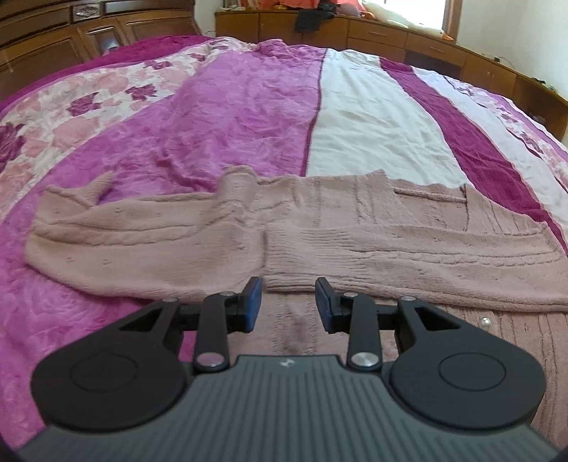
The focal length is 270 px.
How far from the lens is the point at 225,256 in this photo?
21.5cm

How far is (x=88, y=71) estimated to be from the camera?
1.531 feet

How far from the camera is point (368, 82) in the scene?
743 mm

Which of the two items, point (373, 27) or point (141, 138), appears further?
point (373, 27)

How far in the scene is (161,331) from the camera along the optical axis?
0.224ft

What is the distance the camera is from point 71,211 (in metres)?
0.23

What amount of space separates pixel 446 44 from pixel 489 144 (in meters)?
2.04

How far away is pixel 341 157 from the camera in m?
0.40

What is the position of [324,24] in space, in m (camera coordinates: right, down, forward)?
(0.305, -1.653, 1.792)

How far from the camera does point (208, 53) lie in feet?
3.03

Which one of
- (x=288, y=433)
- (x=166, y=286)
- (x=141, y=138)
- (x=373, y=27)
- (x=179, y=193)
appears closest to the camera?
(x=288, y=433)

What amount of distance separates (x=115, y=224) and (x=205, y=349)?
0.24 metres

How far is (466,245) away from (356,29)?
2273mm

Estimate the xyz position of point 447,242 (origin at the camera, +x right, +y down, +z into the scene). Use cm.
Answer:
(18.0, 2.6, 26.0)

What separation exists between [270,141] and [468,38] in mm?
3002

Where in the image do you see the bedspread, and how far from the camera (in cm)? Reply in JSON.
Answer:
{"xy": [248, 117], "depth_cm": 47.5}

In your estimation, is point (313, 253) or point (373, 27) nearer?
point (313, 253)

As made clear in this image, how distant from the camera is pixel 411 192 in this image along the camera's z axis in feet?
1.08

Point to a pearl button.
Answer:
(485, 323)
